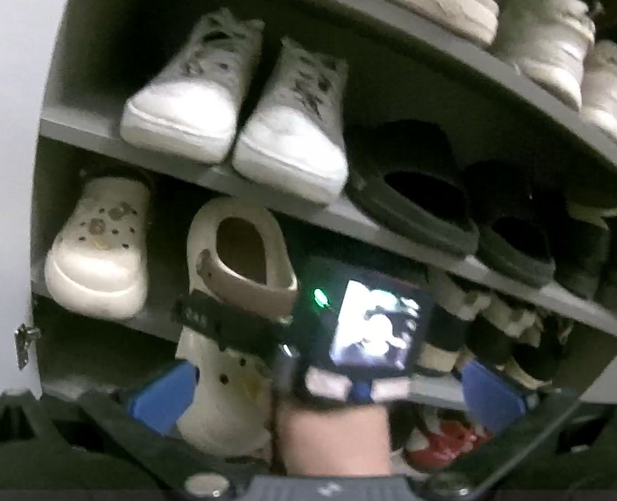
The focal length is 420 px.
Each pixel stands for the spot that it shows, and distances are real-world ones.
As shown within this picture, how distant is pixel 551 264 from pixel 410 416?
0.33 m

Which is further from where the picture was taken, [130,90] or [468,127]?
[468,127]

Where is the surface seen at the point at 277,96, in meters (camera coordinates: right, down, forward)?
(-0.028, -0.136, 0.348)

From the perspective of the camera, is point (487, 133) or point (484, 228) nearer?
point (484, 228)

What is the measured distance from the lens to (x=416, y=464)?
0.56 m

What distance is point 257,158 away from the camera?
31.0 cm

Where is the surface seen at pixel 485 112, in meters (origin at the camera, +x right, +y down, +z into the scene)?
(0.273, -0.219, 0.583)

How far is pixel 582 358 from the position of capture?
20.00 inches

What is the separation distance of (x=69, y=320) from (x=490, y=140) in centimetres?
71.0

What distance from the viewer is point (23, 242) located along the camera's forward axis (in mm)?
352

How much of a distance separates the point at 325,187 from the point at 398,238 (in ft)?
0.28

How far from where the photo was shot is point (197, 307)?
0.30m

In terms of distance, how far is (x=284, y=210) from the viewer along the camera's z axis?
0.35 m

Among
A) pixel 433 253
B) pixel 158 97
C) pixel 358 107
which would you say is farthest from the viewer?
pixel 358 107

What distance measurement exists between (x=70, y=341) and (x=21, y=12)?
455mm

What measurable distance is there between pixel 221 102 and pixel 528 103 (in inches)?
10.56

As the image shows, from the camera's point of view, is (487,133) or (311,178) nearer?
(311,178)

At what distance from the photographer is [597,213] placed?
46.0 centimetres

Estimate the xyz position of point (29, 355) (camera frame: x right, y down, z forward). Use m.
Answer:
(-0.346, 0.124, 0.416)

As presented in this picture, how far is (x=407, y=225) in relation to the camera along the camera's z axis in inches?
13.69

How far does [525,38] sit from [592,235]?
0.26m

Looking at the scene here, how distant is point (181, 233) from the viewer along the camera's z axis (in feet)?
1.78

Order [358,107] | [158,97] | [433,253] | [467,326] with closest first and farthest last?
[158,97]
[433,253]
[467,326]
[358,107]
